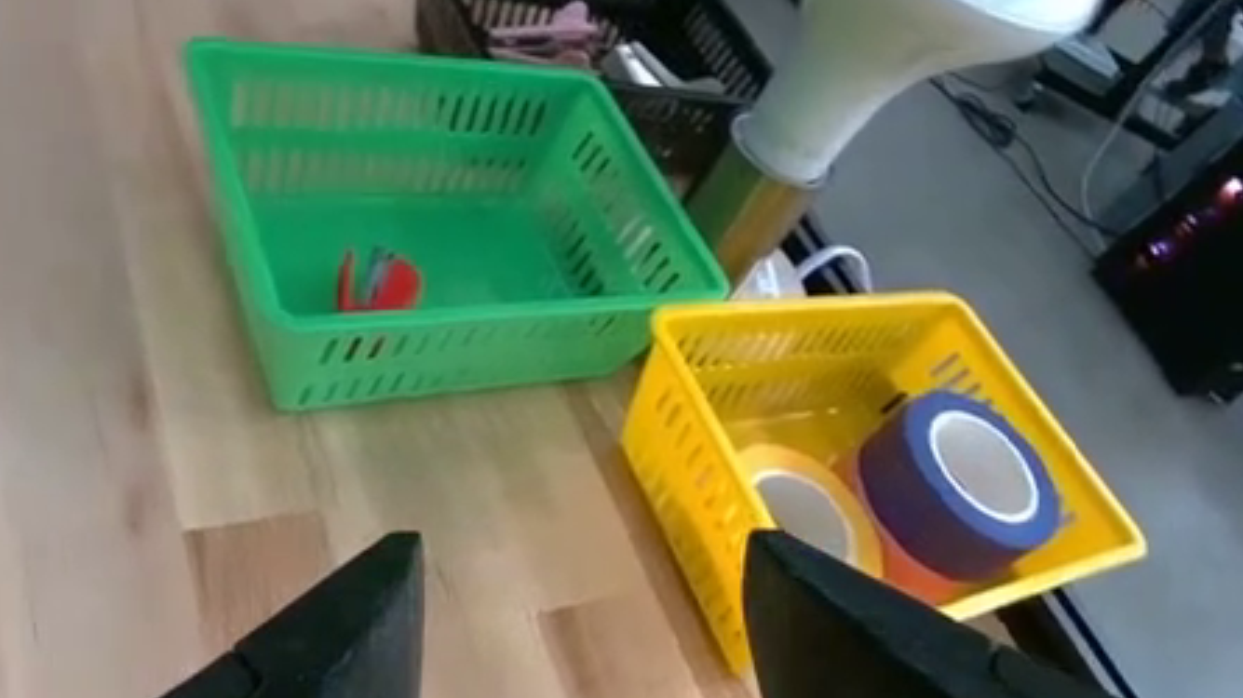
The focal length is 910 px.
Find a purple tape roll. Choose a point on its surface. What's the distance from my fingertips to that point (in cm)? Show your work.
Where the fingertips would meet: pixel (602, 567), depth ≈ 10.9 cm
Purple tape roll: pixel (956, 484), depth ≈ 28.5 cm
Forward = object depth - fingertip depth = 28.5 - 10.9 = 17.6 cm
Right of the fingertips ≈ 12.9 cm
Down from the fingertips ≈ 0.4 cm
Distance = sqrt(forward^2 + right^2 + down^2) = sqrt(17.6^2 + 12.9^2 + 0.4^2) = 21.8 cm
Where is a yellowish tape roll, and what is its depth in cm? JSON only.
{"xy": [814, 506], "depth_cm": 29.3}
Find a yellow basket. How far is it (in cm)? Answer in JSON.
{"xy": [783, 372], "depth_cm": 32.7}
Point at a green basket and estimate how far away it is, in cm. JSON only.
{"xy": [467, 163], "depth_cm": 34.0}
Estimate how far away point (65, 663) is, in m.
0.210
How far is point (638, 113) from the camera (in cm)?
36.7
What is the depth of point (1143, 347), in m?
2.524
